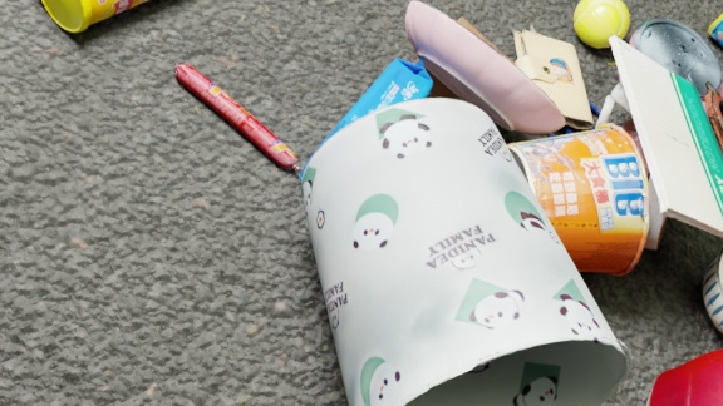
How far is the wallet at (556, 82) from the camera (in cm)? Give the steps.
Opposite edges: (513, 31), (594, 121)
Physical size ≈ 13.2 cm
Apparent size = sqrt((594 - 513)^2 + (121 - 31)^2) = 121 px
Focal length ≈ 1150 px
Distance from the camera = focal length * physical size / apparent size = 1150 * 13.2 / 121 = 125.5 cm
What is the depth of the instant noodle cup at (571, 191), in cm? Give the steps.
Opposite edges: (611, 125), (611, 275)
Physical size ≈ 14.5 cm
Apparent size = 275 - 125 = 150 px
Distance from the camera = focal length * physical size / apparent size = 1150 * 14.5 / 150 = 111.2 cm
